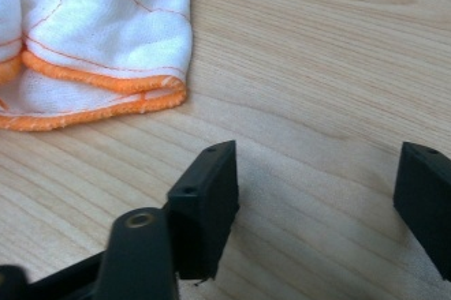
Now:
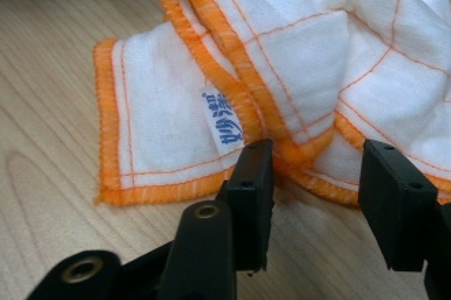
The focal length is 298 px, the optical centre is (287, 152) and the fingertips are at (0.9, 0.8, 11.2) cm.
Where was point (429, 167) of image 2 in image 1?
[135, 72]
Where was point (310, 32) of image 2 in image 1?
out of view
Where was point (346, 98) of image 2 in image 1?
[33, 35]
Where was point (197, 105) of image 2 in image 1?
out of view
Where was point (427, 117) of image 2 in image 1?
[107, 27]
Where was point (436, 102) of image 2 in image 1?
[127, 12]
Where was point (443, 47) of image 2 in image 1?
out of view
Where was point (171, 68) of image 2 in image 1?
out of view
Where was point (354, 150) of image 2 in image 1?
[50, 80]
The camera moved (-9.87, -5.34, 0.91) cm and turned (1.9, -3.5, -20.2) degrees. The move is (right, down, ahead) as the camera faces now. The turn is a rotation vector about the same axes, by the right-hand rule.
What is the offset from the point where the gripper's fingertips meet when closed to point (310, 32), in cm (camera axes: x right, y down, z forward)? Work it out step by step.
Same point in image 1: out of view, so can't triangulate
Estimated depth ≈ 10.2 cm
Right of the camera = (x - centre x) × depth / focal length = (310 - 287) × 10.2 / 298 = 0.8 cm
Down from the camera = (y - centre y) × depth / focal length = (32 - 152) × 10.2 / 298 = -4.1 cm
Offset = (right, down, depth) - fingertips = (0.8, -4.1, 10.2) - (0.9, 0.8, 11.2) = (-0.1, -4.9, -1.0) cm
Would the fingertips close on that exact spot? no
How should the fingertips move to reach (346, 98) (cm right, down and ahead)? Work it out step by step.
Same point in image 1: (33, 35)
Lens distortion: small
Without the rotation = (33, 35) rotated by (-1.9, 3.5, 20.2) degrees = (116, -22)
Disparity in x = 116 - 346 = -230 px
Pixels from centre = 116 - 287 = -171 px
Depth = (focal length × move right - pixels from centre × move ahead) / disparity = (298 × (-9.87) - (-171) × 0.91) / (-230) = (-2941.26 - (-155.61)) / (-230) = -2785.65 / (-230) = 12.1 cm
Right of the camera = (x - centre x) × depth / focal length = (346 - 287) × 12.1 / 298 = 2.4 cm
Down from the camera = (y - centre y) × depth / focal length = (98 - 152) × 12.1 / 298 = -2.2 cm
Offset = (right, down, depth) - fingertips = (2.4, -2.2, 12.1) - (0.9, 0.8, 11.2) = (1.5, -3.0, 0.9) cm
Would the fingertips close on that exact spot? no
